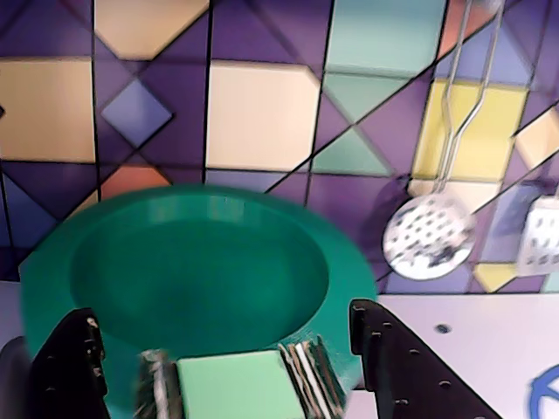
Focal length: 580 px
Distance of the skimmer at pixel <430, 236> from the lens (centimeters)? The distance between the lens and the skimmer at pixel <430, 236> is 35.0 centimeters.
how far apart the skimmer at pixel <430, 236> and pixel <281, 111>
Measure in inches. The distance from the skimmer at pixel <430, 236> to pixel <281, 111> is 4.7 inches.
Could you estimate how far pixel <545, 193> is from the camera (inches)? From the lens, pixel <545, 193> is about 14.4 inches away.
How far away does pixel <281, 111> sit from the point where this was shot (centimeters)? In camera coordinates, pixel <281, 111> has a depth of 31.6 centimeters.
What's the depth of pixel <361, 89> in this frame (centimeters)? From the viewpoint of this photo, pixel <361, 89> is 31.5 centimeters away.
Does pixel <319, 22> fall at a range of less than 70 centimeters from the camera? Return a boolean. true
